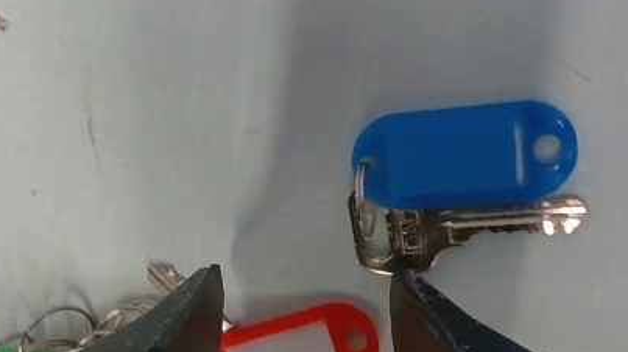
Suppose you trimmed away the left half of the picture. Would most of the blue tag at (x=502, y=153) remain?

yes

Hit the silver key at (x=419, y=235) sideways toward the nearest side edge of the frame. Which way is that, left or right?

right

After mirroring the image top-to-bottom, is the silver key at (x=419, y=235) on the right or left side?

right

